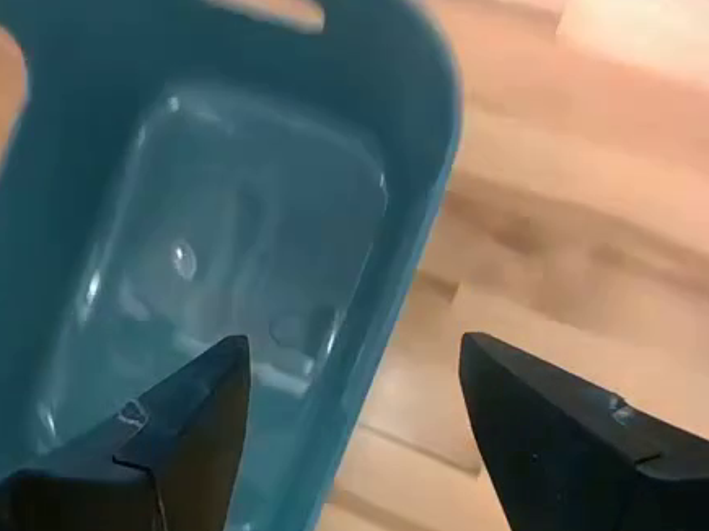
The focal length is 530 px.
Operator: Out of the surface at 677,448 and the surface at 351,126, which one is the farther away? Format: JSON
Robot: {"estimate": "surface at 351,126"}
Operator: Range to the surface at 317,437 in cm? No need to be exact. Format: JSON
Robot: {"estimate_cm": 26}
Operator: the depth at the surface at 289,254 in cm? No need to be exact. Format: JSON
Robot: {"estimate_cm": 27}
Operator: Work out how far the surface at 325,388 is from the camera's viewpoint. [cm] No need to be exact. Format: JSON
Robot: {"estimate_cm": 26}
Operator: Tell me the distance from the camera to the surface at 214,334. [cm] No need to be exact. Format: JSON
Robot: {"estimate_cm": 27}
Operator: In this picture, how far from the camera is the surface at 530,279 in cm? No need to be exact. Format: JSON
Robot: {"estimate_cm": 27}
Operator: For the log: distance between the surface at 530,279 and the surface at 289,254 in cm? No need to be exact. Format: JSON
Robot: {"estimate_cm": 12}
